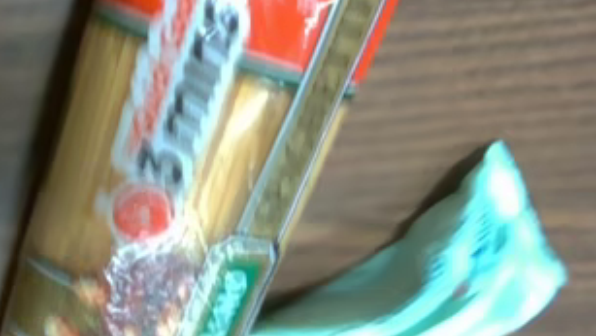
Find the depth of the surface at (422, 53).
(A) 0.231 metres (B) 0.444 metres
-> (A)
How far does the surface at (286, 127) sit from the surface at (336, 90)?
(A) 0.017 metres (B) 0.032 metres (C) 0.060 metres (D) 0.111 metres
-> (A)
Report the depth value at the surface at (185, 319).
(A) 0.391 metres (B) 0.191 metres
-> (B)
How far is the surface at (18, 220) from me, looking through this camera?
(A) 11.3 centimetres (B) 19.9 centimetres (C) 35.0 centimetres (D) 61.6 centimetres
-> (B)
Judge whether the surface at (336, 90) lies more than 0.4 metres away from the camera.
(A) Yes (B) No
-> (B)
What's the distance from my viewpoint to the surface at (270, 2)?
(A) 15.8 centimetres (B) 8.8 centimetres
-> (A)
